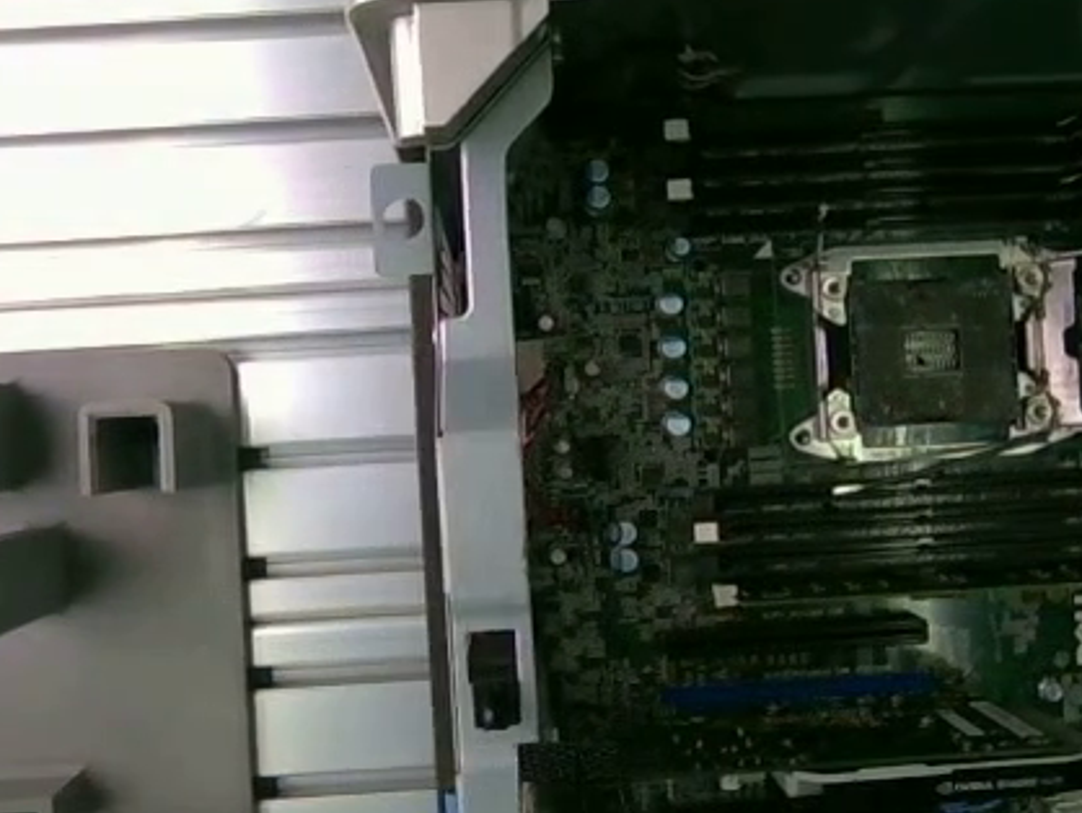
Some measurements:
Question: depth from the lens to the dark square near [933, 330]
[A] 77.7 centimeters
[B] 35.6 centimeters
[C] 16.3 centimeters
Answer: [B] 35.6 centimeters

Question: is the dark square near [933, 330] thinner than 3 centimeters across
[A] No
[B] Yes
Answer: [A] No

